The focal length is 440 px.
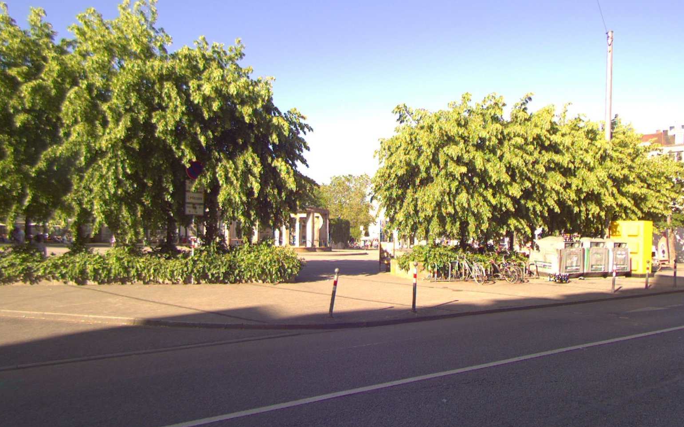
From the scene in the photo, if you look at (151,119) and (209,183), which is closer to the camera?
(151,119)

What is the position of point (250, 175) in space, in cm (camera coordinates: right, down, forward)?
(-272, -109, 1324)

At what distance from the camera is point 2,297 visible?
977 cm

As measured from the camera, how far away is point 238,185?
1333cm

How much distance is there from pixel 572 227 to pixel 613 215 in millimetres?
2629

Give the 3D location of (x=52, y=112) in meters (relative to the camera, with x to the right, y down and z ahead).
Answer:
(-7.91, -2.65, 12.33)

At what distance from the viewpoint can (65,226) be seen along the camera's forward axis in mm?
12565

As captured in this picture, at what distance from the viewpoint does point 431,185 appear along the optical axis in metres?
15.5

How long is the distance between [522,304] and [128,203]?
1112 centimetres

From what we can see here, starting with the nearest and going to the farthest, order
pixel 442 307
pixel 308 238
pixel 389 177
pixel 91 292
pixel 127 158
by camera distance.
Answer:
pixel 442 307 < pixel 91 292 < pixel 127 158 < pixel 389 177 < pixel 308 238

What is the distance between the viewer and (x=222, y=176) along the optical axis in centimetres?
1318

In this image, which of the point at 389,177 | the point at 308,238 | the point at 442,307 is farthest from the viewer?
the point at 308,238

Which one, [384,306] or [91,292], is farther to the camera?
[91,292]

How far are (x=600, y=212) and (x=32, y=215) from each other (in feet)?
67.6

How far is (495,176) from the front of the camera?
16299mm

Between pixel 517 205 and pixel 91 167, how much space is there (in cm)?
1532

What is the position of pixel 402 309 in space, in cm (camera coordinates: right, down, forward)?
(131, 202, 938)

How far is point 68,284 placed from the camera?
40.1ft

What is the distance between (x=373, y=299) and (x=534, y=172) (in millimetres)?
9733

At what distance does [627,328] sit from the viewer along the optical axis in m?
7.41

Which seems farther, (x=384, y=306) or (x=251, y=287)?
(x=251, y=287)

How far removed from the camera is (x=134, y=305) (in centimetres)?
912

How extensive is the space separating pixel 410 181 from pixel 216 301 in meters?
10.9
